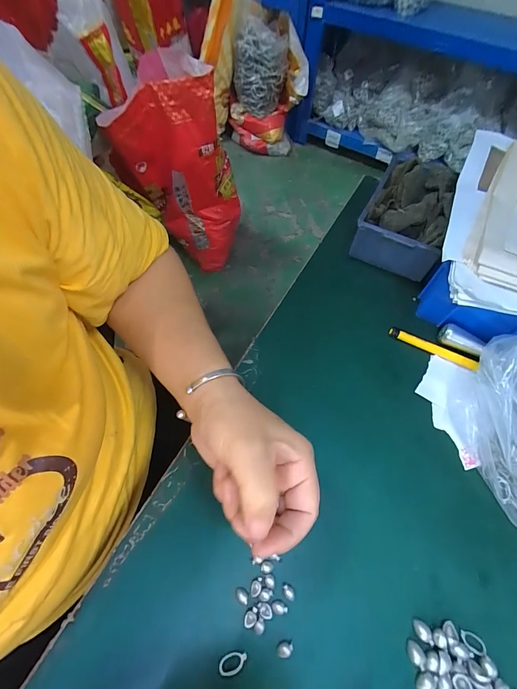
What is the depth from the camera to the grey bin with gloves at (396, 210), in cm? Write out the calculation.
Edges: (436, 161), (398, 276)
Real size across the line of sight ~ 14.2 cm
Apparent size = sqrt((436 - 398)**2 + (276 - 161)**2) = 121 px
Focal length ~ 310 px
Depth = focal length * real size / apparent size = 310 * 14.2 / 121 = 36.4 cm
